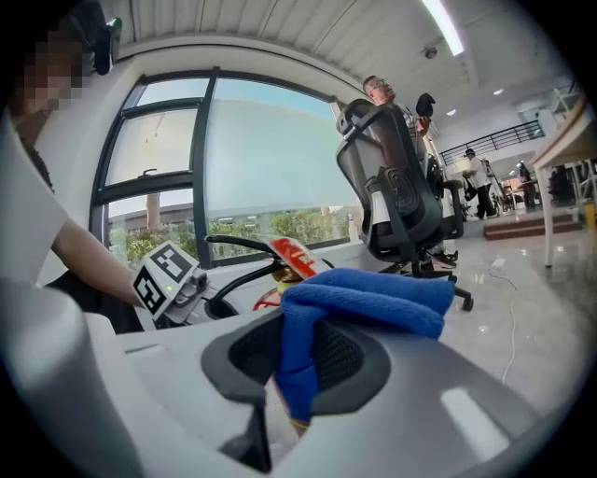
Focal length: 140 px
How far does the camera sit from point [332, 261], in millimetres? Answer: 898
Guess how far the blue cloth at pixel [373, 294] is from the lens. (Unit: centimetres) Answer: 8
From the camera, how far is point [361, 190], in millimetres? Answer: 785
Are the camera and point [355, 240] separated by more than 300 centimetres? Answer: no
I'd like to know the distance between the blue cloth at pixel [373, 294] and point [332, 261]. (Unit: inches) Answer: 33
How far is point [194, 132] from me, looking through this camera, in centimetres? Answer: 81
